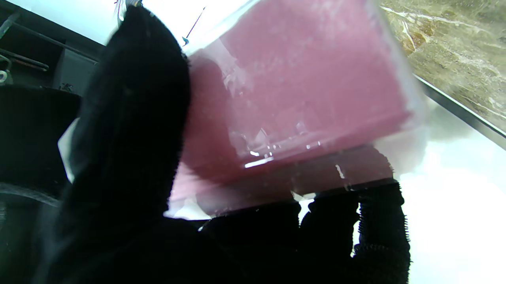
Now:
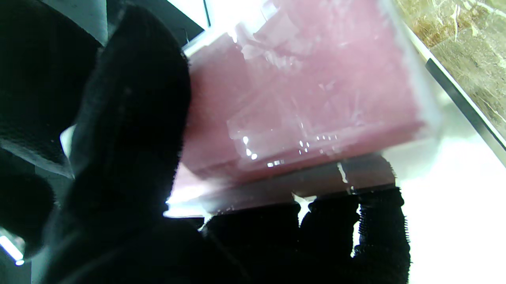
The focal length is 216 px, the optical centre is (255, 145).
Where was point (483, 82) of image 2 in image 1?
[454, 80]
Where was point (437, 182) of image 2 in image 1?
[451, 187]
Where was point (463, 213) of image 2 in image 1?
[490, 214]
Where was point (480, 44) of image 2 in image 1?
[436, 48]
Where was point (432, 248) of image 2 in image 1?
[470, 261]
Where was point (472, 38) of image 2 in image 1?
[427, 45]
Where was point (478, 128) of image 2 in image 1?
[472, 124]
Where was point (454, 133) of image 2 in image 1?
[450, 133]
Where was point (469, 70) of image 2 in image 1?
[438, 73]
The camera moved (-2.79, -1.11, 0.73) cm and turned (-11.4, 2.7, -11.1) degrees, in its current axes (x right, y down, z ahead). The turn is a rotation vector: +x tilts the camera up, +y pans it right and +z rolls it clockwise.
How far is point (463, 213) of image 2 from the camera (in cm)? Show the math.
In image 1: (490, 214)
Lens distortion: too large to triangulate
Estimated depth ≈ 41.4 cm
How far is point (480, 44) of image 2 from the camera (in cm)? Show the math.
In image 1: (436, 48)
Lens distortion: too large to triangulate
Estimated depth ≈ 27.2 cm
